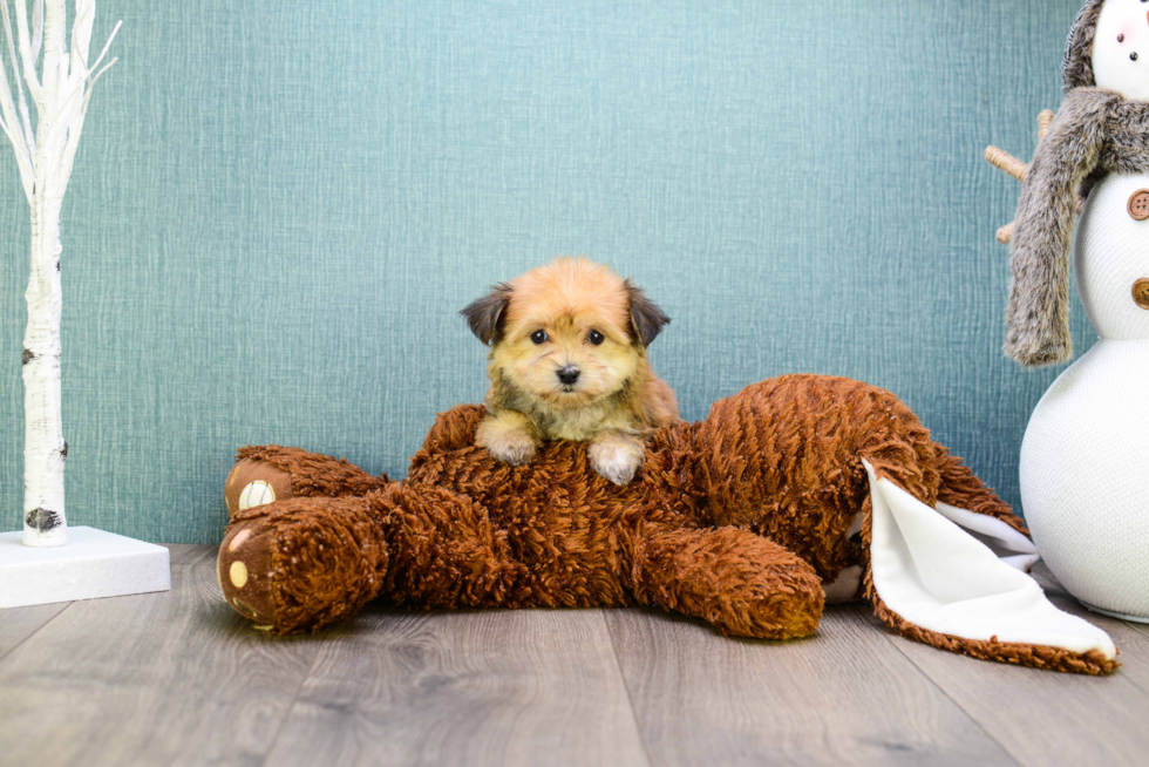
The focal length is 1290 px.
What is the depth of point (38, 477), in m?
0.691
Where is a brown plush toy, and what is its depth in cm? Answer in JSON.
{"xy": [661, 530], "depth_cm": 67.7}
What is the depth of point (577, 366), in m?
0.652
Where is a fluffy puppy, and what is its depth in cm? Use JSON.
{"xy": [571, 366], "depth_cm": 65.1}
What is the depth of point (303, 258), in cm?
81.7
